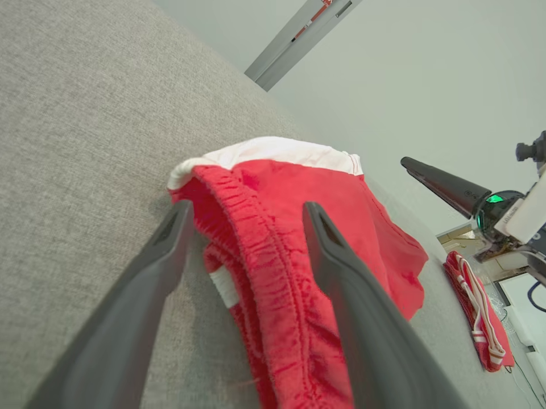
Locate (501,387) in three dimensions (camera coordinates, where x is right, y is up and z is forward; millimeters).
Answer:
(352, -284, 457)

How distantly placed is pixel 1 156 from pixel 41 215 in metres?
0.03

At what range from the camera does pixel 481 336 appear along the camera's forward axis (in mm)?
439

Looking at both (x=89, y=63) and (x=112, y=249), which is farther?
(x=89, y=63)

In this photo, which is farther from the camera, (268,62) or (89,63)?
(268,62)

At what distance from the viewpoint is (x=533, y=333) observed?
2.78 metres

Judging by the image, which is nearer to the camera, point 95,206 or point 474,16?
point 95,206

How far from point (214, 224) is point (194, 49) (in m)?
0.21

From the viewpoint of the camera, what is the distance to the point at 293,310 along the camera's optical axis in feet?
0.38

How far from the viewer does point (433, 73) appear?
2.184 ft

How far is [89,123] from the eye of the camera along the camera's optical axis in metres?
0.13

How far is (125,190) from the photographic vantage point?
128mm

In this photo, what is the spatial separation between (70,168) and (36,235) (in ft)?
0.11

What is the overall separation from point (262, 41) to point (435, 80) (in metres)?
0.42

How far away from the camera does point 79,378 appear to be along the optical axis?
48mm

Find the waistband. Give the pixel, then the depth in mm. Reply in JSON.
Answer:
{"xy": [261, 227], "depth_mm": 120}

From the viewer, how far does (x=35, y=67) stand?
0.395 feet

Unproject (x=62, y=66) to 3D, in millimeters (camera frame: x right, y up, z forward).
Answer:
(-113, 75, 132)
